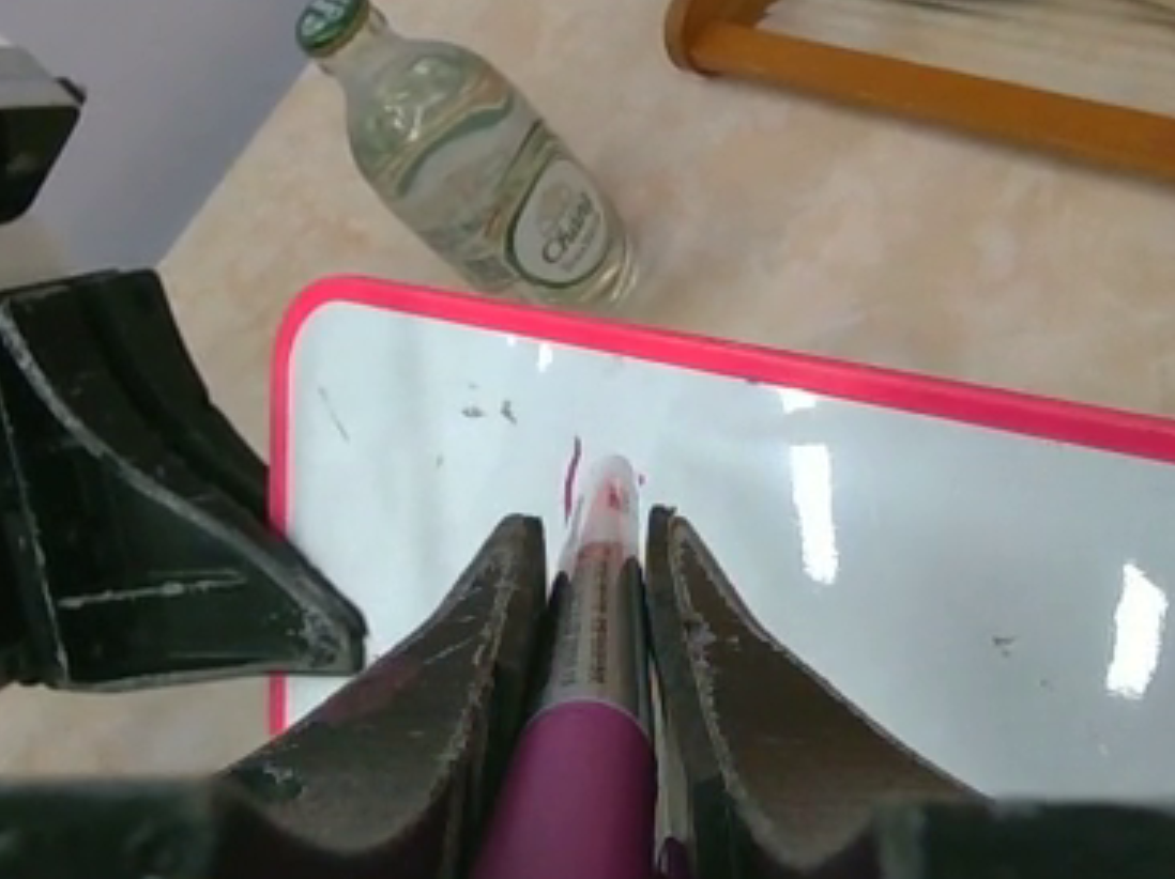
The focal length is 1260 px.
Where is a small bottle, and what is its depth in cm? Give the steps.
Position in the image: (454, 152)
Edge pixels: (394, 210), (525, 101)
Apparent size = √((525 - 394)² + (210 - 101)²) = 170 px
True size ≈ 6.1 cm
Depth = focal length · true size / apparent size = 1260 · 6.1 / 170 = 45.2 cm
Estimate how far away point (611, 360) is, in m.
0.249
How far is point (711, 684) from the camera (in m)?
0.096
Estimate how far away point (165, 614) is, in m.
0.319
